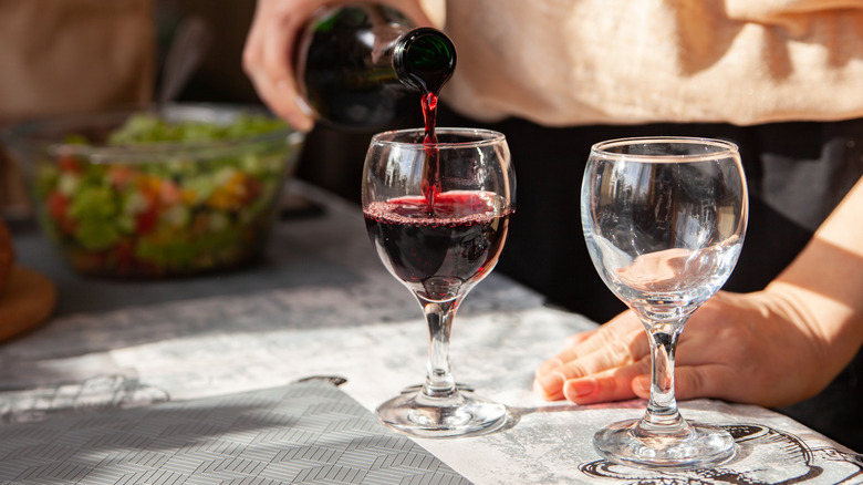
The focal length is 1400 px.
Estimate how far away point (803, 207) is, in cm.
88.6
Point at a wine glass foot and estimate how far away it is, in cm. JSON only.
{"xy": [665, 446], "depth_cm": 64.7}
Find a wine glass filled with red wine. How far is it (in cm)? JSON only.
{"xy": [438, 253], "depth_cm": 68.4}
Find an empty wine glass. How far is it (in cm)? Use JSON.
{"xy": [663, 270], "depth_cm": 62.5}
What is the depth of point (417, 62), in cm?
67.9
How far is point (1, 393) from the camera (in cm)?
77.9
